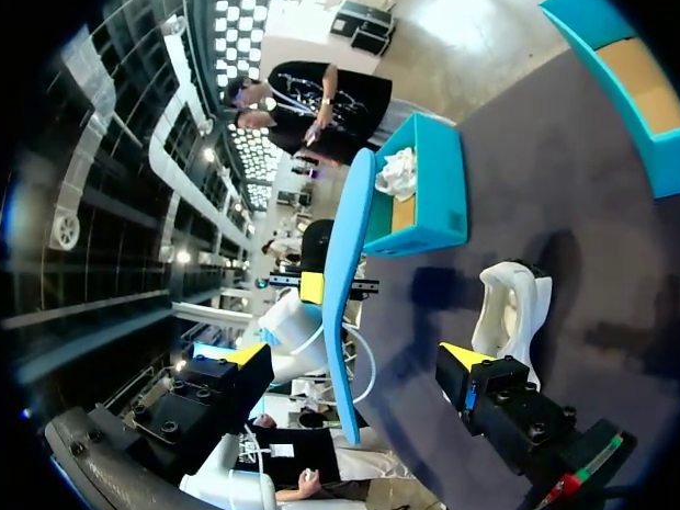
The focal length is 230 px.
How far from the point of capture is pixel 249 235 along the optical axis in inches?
292.38

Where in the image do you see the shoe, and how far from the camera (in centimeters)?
(510, 306), 28.3 centimeters

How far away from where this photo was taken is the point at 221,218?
682.5cm

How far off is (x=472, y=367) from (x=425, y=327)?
0.519 meters

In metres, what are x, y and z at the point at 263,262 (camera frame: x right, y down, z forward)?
(-2.419, 0.230, 7.053)

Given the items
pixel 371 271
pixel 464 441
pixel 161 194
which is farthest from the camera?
pixel 161 194

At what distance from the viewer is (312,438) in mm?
1006

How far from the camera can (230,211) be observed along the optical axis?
7122 mm

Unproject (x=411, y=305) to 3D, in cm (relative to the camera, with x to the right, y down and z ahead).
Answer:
(20.2, 14.2, 61.8)

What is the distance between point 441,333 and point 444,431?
24.2 cm

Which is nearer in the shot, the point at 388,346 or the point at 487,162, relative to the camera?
the point at 487,162

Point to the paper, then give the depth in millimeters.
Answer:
(400,170), 574 millimeters

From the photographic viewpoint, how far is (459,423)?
33.9 cm

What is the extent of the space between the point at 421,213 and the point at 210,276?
7.877m

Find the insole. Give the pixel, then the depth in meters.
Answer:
(336,290), 0.152 meters

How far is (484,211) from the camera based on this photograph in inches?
15.91

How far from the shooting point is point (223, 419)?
5.5 centimetres

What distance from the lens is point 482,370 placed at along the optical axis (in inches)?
2.67

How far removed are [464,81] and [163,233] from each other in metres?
6.580

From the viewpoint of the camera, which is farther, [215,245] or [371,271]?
[215,245]
